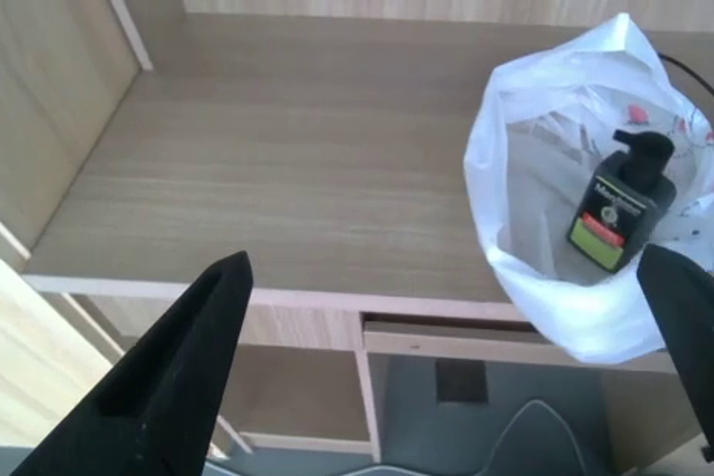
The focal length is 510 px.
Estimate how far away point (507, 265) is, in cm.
38.1
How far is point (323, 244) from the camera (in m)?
0.50
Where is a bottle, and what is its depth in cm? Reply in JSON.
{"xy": [631, 193], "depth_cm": 41.5}
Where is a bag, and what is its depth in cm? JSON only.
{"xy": [583, 90], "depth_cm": 55.5}
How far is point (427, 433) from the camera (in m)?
1.10
